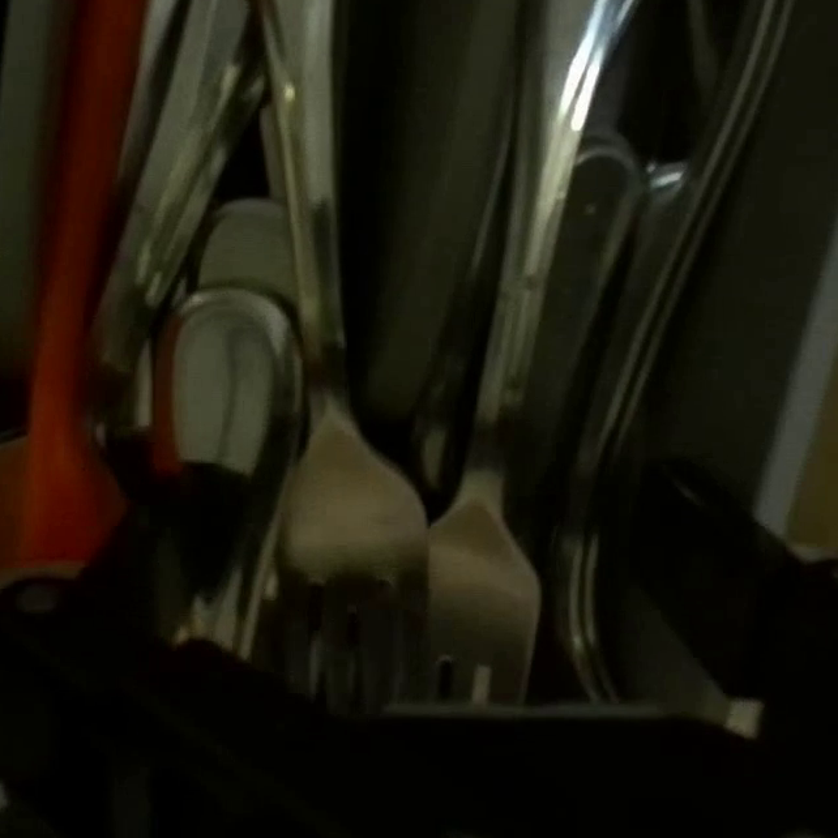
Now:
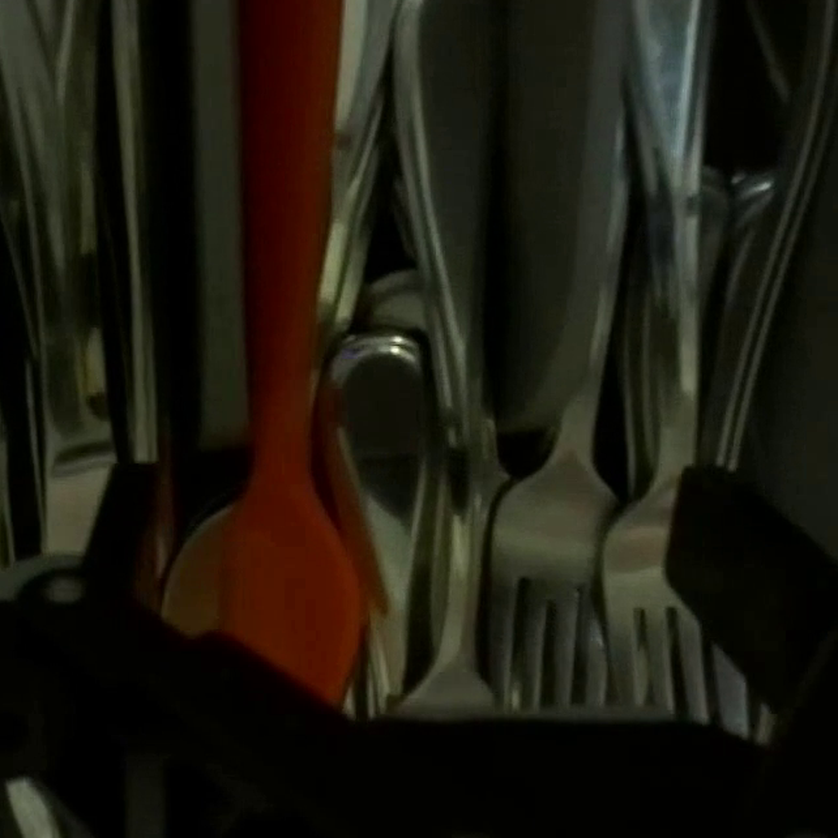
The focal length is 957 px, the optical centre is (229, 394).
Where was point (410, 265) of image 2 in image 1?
[266, 192]
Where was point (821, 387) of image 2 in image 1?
[712, 414]
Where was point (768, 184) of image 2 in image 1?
[678, 174]
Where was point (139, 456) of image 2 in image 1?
out of view
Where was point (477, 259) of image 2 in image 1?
[341, 191]
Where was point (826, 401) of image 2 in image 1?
[715, 431]
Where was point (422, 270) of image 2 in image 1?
[275, 191]
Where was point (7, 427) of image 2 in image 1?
out of view
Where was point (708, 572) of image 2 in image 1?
on the gripper
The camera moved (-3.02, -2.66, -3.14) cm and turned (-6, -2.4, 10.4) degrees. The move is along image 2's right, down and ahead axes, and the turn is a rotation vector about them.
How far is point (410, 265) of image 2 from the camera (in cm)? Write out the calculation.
Match in image 1: (266, 192)
Lens distortion: small
Without the rotation = (266, 192) rotated by (6, 2.4, -10.4) degrees = (260, 77)
Disparity in y = 77 - 265 = -188 px
Pixels from centre = 77 - 394 = -317 px
Depth = (focal length * move down - pixels from centre * move ahead) / disparity = (957 * (-2.66) - (-317) * (-3.14)) / (-188) = (-2545.62 - 995.38) / (-188) = -3541 / (-188) = 18.8 cm
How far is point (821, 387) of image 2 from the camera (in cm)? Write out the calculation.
Match in image 1: (712, 414)
Lens distortion: small
Without the rotation = (712, 414) rotated by (6, 2.4, -10.4) degrees = (754, 219)
Disparity in y = 219 - 387 = -168 px
Pixels from centre = 219 - 394 = -175 px
Depth = (focal length * move down - pixels from centre * move ahead) / disparity = (957 * (-2.66) - (-175) * (-3.14)) / (-168) = (-2545.62 - 549.5) / (-168) = -3095.12 / (-168) = 18.4 cm
